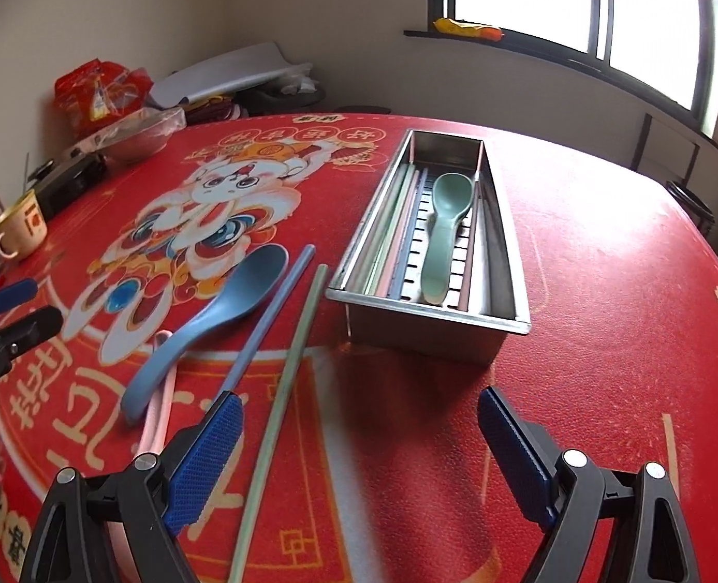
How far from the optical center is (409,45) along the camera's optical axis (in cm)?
93.4

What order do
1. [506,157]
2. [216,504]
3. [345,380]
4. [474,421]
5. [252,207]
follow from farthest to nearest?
[506,157] > [252,207] > [345,380] > [474,421] > [216,504]

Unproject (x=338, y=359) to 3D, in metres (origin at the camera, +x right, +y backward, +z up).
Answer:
(-0.011, -0.171, -0.037)

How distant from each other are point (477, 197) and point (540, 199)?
0.082m

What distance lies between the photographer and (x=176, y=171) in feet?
1.320

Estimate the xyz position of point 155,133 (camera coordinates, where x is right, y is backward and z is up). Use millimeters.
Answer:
(-377, -455, 303)

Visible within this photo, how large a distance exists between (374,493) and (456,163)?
347 millimetres

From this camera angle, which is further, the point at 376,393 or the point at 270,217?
the point at 270,217

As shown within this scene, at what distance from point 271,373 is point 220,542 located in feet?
0.310

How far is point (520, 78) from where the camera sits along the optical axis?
2.939 ft

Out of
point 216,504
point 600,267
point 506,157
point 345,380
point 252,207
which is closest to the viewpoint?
point 216,504

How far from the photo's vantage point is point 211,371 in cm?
16.6

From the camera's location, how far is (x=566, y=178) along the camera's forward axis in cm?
35.4

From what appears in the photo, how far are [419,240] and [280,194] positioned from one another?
153mm

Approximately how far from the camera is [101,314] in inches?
7.90

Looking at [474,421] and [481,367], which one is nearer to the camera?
[474,421]

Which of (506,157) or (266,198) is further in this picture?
(506,157)

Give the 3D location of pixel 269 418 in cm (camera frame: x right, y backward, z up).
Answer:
(-4.4, -14.3, -6.2)

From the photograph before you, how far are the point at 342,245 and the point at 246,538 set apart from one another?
203 millimetres

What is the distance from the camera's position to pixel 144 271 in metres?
0.235

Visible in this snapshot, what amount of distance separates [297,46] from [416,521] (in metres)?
1.462

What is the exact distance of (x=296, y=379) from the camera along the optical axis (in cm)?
16.2

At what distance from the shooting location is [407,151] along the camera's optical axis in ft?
1.024
